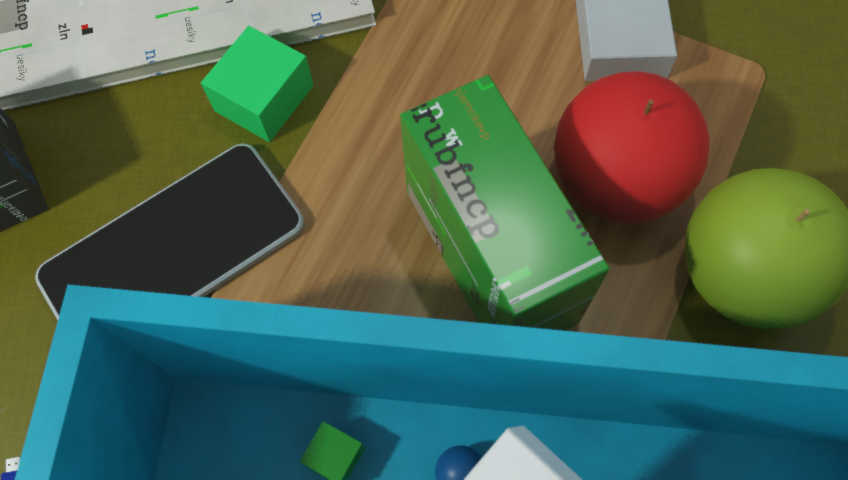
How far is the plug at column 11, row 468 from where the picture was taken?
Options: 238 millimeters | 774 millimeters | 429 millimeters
429 millimeters
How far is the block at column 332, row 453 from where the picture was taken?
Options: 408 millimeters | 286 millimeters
408 millimeters
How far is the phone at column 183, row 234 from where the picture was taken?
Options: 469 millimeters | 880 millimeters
469 millimeters
